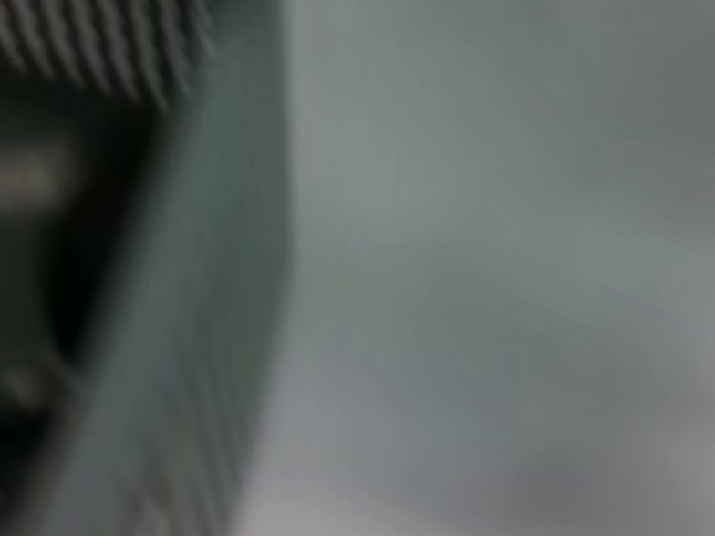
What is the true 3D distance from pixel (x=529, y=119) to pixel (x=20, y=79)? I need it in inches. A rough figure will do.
7 inches.
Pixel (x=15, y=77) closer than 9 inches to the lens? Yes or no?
No.
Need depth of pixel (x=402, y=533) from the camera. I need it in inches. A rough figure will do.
13 inches.
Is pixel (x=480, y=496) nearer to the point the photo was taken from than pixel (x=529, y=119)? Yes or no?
Yes.
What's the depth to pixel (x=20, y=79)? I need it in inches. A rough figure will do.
15 inches.
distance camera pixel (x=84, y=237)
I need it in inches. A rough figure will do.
13 inches.
